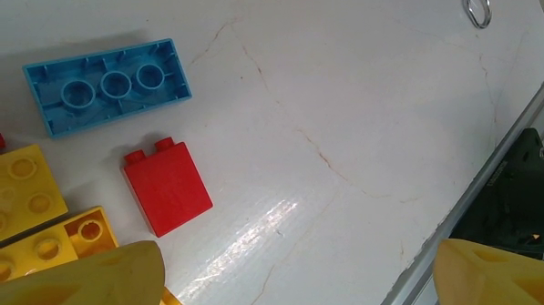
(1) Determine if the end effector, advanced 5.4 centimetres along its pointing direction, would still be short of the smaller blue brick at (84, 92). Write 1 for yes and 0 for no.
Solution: 1
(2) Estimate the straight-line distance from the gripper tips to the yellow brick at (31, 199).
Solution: 4.6 inches.
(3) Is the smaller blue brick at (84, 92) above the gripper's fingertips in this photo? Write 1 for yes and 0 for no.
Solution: 1.
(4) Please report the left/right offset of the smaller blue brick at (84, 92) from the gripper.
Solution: Best guess: 3.7 inches left.
